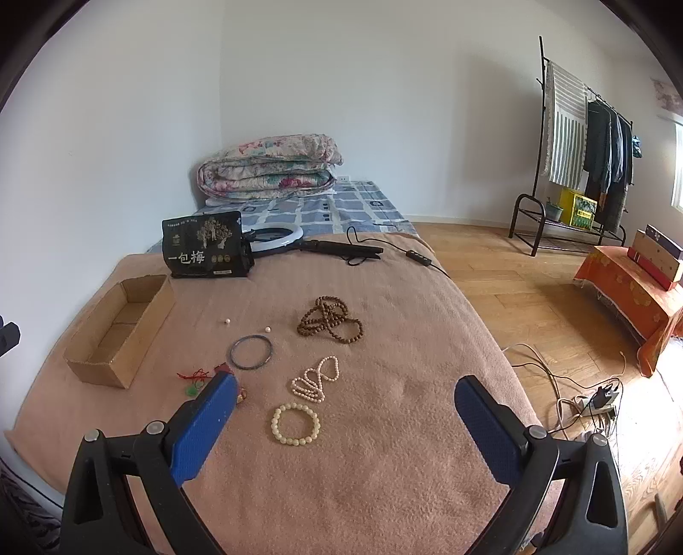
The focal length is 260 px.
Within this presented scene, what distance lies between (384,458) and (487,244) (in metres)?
1.72

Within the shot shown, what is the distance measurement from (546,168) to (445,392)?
1.86m

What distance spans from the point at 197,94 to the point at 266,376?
1546mm

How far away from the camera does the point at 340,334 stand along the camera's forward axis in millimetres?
419

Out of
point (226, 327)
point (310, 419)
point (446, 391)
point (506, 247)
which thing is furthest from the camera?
point (506, 247)

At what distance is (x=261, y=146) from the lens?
3.594ft

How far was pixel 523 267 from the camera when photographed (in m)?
1.33

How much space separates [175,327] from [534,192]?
6.694 ft

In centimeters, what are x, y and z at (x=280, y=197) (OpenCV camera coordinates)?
(-32.2, -51.1, 125.6)

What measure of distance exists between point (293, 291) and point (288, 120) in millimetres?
1464

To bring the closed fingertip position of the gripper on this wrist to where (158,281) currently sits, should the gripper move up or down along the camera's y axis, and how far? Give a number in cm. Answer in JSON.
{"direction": "up", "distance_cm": 7.0}

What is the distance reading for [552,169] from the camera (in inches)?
48.23

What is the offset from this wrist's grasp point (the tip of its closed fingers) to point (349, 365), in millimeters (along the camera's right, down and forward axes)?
(8, 62, 240)

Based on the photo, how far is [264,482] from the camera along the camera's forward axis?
22.4cm

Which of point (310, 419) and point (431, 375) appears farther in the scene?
point (431, 375)

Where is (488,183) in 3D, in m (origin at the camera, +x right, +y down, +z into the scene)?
(1.138, -0.887, 1.703)

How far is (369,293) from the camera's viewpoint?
520 mm

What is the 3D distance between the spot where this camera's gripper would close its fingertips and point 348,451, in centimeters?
19.1

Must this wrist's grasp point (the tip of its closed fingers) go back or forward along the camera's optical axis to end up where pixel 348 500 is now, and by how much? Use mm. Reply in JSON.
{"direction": "forward", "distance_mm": 83}

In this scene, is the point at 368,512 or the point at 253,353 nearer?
the point at 368,512

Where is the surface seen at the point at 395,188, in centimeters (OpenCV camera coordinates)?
(36.7, -76.8, 173.2)

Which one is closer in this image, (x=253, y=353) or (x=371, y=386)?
(x=371, y=386)

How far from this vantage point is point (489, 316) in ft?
3.21

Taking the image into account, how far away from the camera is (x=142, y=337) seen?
1.159 feet

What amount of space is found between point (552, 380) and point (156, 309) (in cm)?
114.7

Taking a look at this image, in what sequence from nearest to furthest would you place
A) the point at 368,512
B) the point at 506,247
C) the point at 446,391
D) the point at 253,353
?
the point at 368,512 → the point at 446,391 → the point at 253,353 → the point at 506,247

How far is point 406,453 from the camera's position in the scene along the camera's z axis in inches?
10.08
